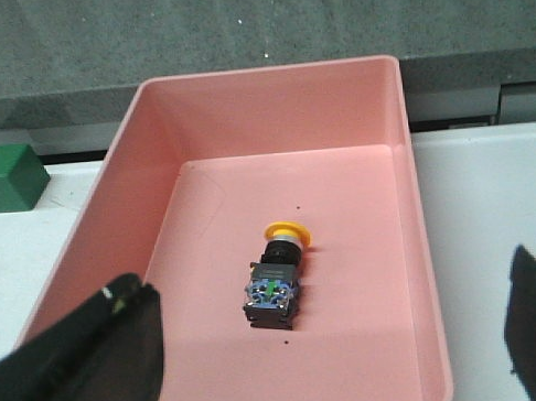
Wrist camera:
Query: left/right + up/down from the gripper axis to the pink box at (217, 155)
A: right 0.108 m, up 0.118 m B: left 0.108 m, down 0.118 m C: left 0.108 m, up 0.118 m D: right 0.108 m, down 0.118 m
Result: B: left 0.108 m, down 0.118 m
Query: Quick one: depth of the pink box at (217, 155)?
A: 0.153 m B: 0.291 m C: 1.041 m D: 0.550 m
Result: D: 0.550 m
